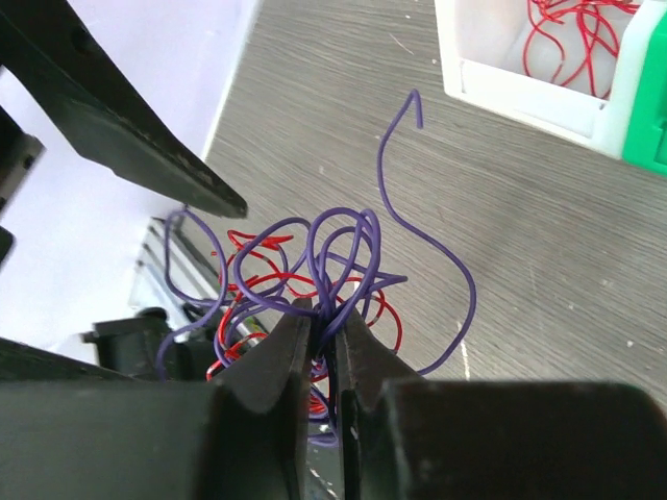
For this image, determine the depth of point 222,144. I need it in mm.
About 570 mm.
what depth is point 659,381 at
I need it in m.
Approximately 0.228 m.
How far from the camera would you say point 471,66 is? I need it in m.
Maybe 0.278 m.
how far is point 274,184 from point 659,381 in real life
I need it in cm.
Close to 36.7 cm.
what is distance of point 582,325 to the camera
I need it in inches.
Somewhere near 10.1 in.
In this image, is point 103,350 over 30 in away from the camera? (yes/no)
no
